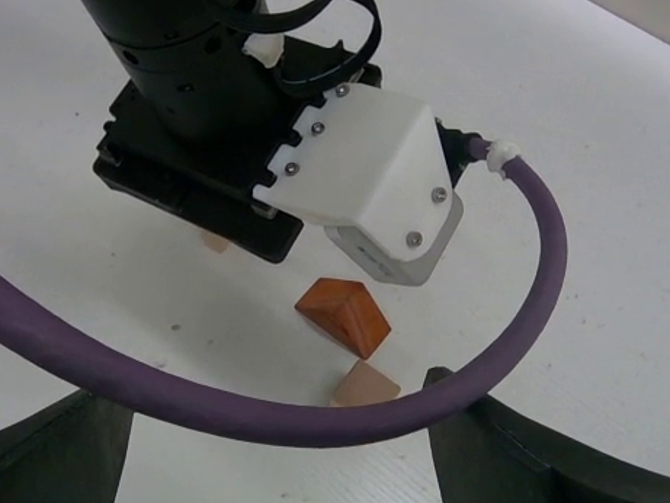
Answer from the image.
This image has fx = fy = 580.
The forward offset of the small tan cube at (364, 387) from the gripper's fingertips along the gripper's axis is 9 cm.
The lateral shift required before the jaws line up with the small tan cube at (364, 387) is 4 cm to the right.
